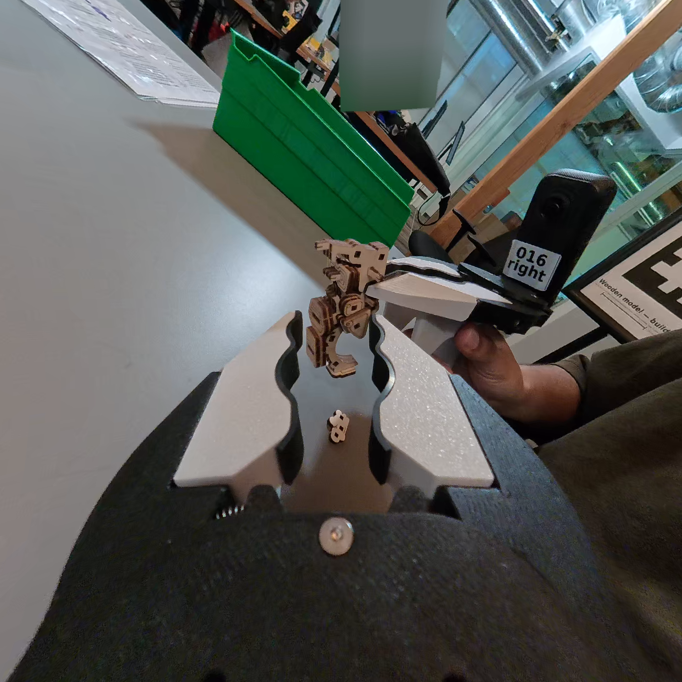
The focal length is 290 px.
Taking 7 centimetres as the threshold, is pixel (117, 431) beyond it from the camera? yes
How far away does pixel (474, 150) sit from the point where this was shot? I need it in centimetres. 470.7 centimetres, roughly.
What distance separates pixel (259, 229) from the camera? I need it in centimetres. Depth: 30.9 centimetres.
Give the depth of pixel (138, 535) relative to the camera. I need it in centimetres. It's about 5.4 centimetres away.
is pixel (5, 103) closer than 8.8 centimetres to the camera no
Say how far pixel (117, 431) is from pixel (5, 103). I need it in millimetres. It's about 247 millimetres.
